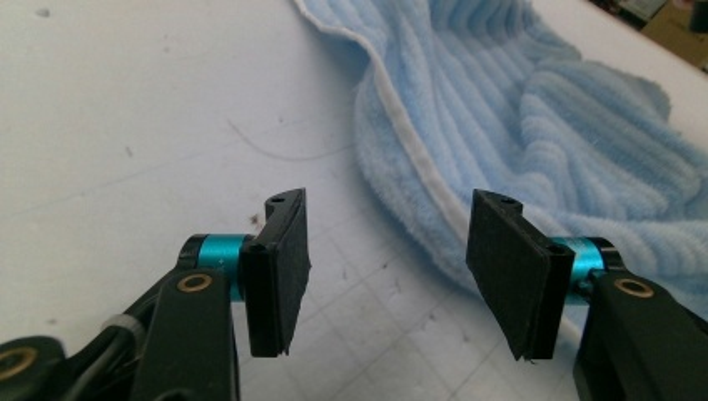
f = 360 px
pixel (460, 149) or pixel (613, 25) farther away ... pixel (613, 25)
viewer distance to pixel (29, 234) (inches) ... 4.5
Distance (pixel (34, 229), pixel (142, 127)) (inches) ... 2.2
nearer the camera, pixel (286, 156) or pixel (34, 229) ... pixel (34, 229)
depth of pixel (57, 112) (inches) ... 5.7
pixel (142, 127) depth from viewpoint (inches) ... 5.9
